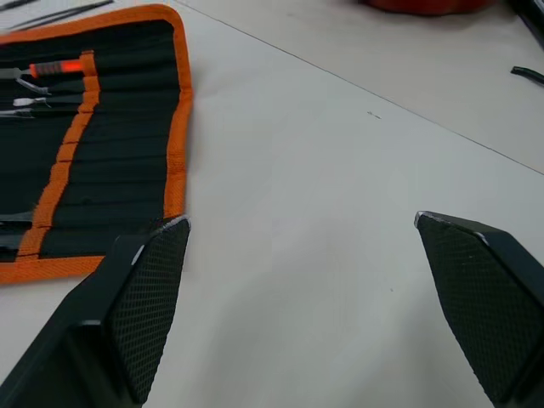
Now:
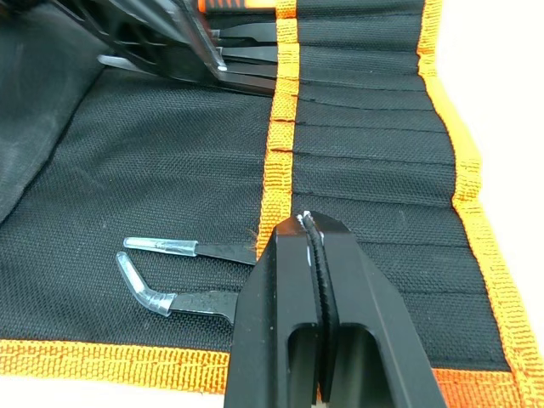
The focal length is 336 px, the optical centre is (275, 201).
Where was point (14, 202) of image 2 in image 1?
out of view
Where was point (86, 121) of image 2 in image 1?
out of view
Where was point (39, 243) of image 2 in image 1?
out of view
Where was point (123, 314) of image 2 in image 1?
out of view
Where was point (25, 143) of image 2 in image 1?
out of view
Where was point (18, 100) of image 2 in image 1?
out of view
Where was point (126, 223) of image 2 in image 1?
out of view
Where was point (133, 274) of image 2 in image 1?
out of view
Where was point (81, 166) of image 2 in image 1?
out of view
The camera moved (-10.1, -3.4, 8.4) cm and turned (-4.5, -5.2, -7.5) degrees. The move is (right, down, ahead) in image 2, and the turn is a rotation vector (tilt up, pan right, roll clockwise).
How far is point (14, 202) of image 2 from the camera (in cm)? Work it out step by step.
Match in image 1: out of view, so can't triangulate
Depth by eye ≈ 11.1 cm
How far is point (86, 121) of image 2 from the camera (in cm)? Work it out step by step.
Match in image 1: out of view, so can't triangulate
Depth by eye ≈ 13.4 cm
